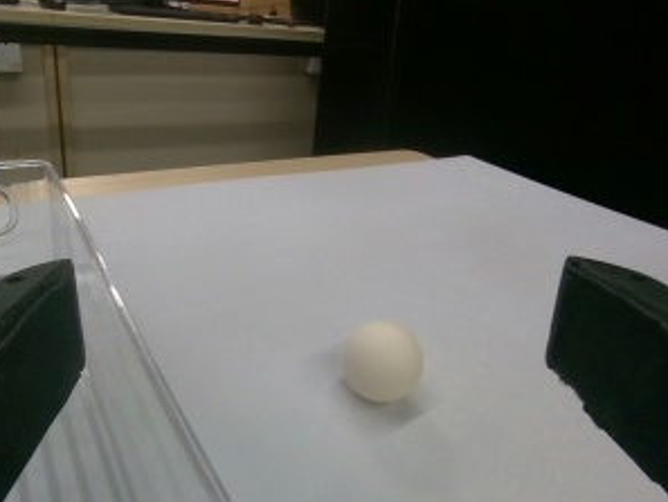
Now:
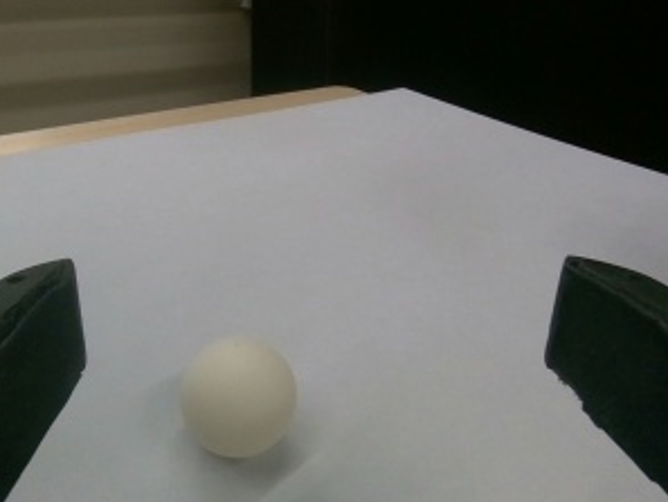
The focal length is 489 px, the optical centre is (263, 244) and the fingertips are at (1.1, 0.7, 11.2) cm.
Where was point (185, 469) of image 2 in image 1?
[341, 406]
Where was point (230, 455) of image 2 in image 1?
[374, 399]
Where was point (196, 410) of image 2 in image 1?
[351, 365]
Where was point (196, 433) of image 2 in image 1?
[350, 380]
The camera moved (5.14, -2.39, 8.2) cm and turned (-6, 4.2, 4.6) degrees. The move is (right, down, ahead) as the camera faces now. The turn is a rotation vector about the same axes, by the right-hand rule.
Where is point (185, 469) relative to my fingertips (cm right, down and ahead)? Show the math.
In image 1: (341, 406)
Lens distortion: small
Without the rotation = (341, 406) rotated by (6, -4.2, -4.6) degrees = (313, 345)
Disparity in x = 313 - 185 = 128 px
Pixels from centre = 313 - 263 = 50 px
Depth = (focal length * move right - pixels from centre * move ahead) / disparity = (489 * 5.14 - 50 * 8.2) / 128 = (2513.46 - 410) / 128 = 2103.46 / 128 = 16.4 cm
Right of the camera = (x - centre x) * depth / focal length = (185 - 263) * 16.4 / 489 = -2.6 cm
Down from the camera = (y - centre y) * depth / focal length = (469 - 244) * 16.4 / 489 = 7.5 cm
Offset = (right, down, depth) - fingertips = (-2.6, 7.5, 16.4) - (1.1, 0.7, 11.2) = (-3.7, 6.8, 5.2) cm
Between the fingers? no
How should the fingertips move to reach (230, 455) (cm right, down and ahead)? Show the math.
In image 1: (374, 399)
Lens distortion: small
Without the rotation = (374, 399) rotated by (6, -4.2, -4.6) degrees = (344, 335)
Disparity in y = 335 - 455 = -120 px
Pixels from centre = 335 - 244 = 91 px
Depth = (focal length * move down - pixels from centre * move ahead) / disparity = (489 * (-2.39) - 91 * 8.2) / (-120) = (-1168.71 - 746.2) / (-120) = -1914.91 / (-120) = 16.0 cm
Right of the camera = (x - centre x) * depth / focal length = (230 - 263) * 16.0 / 489 = -1.1 cm
Down from the camera = (y - centre y) * depth / focal length = (455 - 244) * 16.0 / 489 = 6.9 cm
Offset = (right, down, depth) - fingertips = (-1.1, 6.9, 16.0) - (1.1, 0.7, 11.2) = (-2.2, 6.2, 4.8) cm
Between the fingers? no
